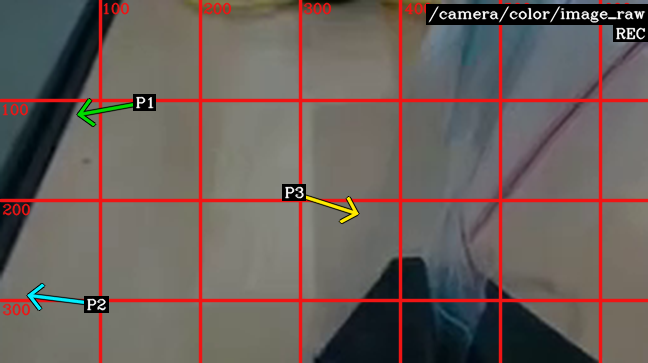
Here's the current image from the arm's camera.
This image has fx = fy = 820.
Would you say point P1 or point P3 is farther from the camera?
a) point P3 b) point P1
b
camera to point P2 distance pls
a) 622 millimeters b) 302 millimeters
b
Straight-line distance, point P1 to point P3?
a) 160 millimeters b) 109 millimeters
a
